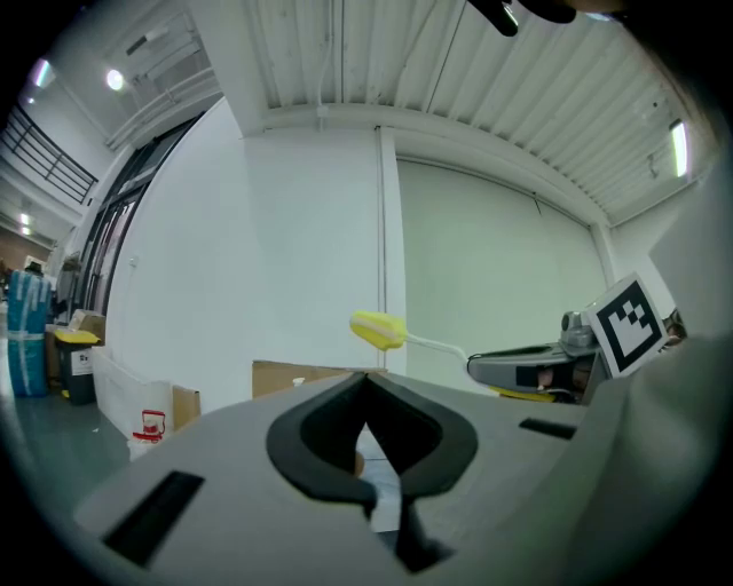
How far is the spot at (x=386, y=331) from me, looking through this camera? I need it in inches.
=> ~9.3 inches.
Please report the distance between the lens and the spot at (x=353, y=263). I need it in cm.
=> ~86.9 centimetres.
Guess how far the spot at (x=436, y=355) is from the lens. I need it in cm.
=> ~97.4 centimetres.
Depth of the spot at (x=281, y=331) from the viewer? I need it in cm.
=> ~75.0 centimetres.
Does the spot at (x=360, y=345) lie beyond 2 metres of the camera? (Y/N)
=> N.
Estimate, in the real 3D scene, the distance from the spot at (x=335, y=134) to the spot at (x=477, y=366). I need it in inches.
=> ~68.9 inches.
